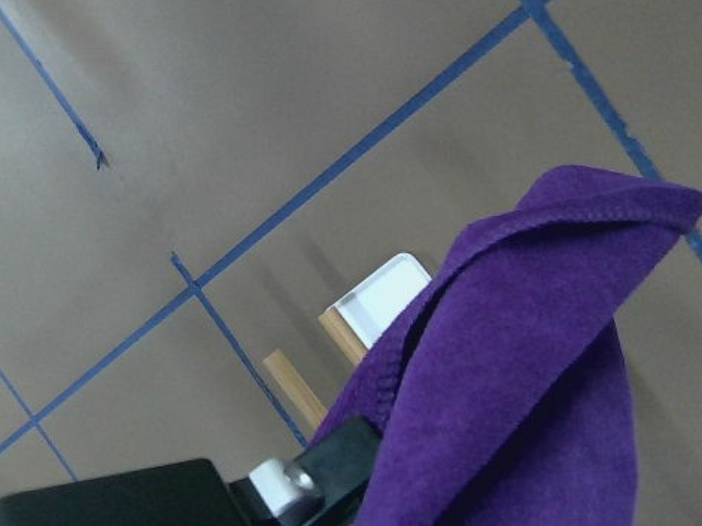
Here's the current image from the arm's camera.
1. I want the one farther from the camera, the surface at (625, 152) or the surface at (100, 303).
The surface at (100, 303) is more distant.
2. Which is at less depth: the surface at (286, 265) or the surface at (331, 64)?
It's the surface at (331, 64).
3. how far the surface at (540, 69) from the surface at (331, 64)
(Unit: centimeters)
I get 15.7 cm.
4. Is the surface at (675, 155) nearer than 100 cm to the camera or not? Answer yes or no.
Yes.
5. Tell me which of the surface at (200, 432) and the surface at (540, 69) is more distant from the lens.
That's the surface at (200, 432).
